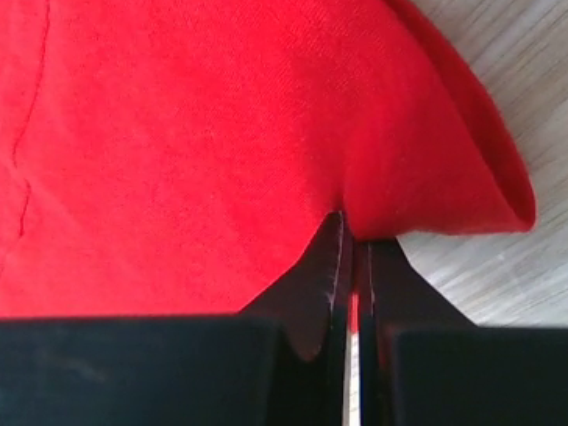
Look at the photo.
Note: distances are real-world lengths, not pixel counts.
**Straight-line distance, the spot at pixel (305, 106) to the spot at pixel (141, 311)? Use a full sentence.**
Taking depth into account, the spot at pixel (305, 106) and the spot at pixel (141, 311) are 13.4 cm apart.

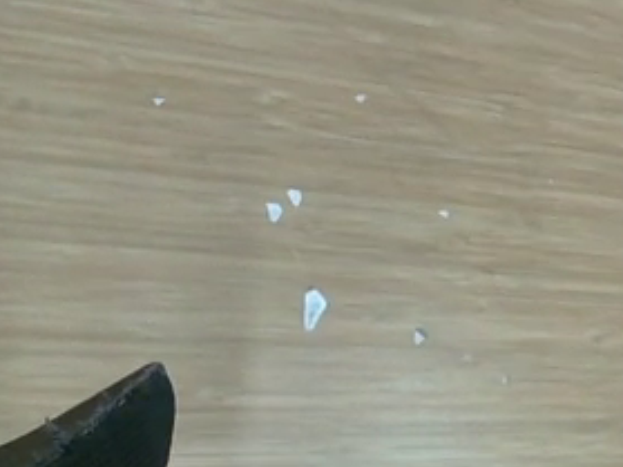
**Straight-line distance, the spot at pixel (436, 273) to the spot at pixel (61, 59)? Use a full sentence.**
Taking depth into account, the spot at pixel (436, 273) and the spot at pixel (61, 59) are 16.6 cm apart.

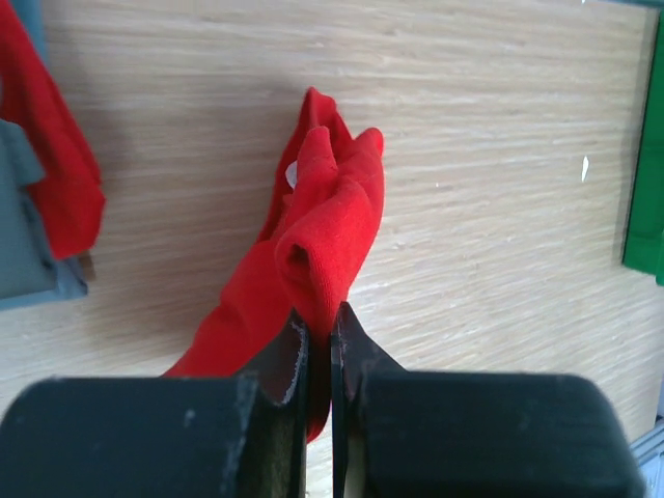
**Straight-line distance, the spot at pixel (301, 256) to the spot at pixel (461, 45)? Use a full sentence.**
Taking depth into account, the spot at pixel (301, 256) and the spot at pixel (461, 45) are 34.8 cm apart.

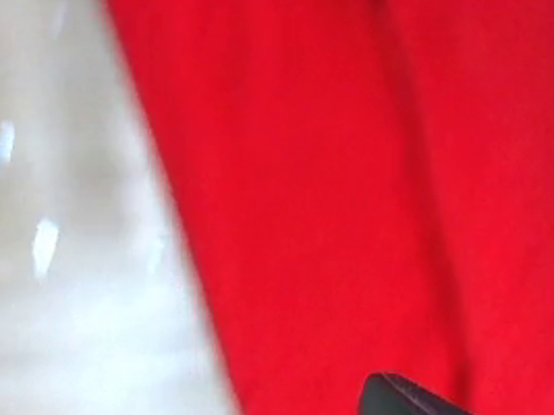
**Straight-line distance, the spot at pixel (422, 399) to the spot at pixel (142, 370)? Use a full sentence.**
Taking depth into account, the spot at pixel (422, 399) and the spot at pixel (142, 370) are 23.5 cm apart.

